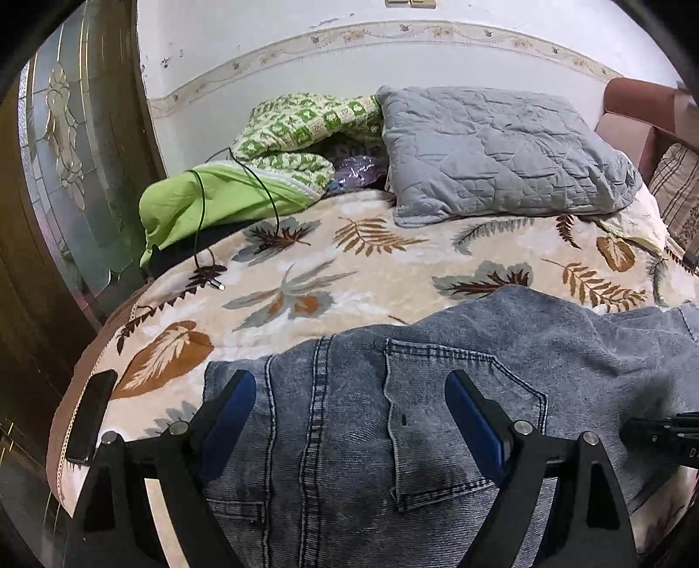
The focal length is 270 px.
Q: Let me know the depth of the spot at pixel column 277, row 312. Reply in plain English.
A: Approximately 31.3 centimeters.
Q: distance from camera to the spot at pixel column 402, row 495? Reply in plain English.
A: About 11.6 centimeters from the camera.
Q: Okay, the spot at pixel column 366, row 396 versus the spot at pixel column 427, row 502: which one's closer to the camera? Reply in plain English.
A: The spot at pixel column 427, row 502 is nearer the lens.
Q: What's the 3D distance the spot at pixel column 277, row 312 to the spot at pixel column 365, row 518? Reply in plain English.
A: Straight line: 24.7 centimeters.
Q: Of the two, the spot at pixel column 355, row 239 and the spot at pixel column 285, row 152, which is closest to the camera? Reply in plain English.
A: The spot at pixel column 355, row 239 is closest.
